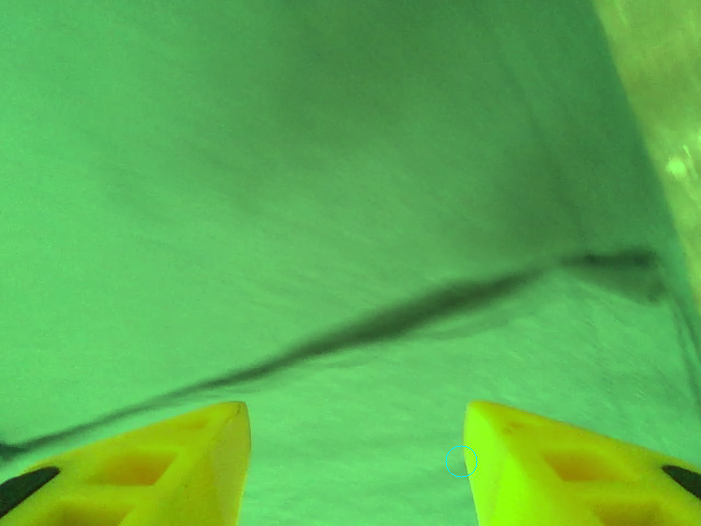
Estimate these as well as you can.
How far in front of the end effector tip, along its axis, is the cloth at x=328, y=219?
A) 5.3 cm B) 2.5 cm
A)
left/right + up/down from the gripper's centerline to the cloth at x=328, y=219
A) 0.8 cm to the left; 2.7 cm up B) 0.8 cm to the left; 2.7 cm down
A)
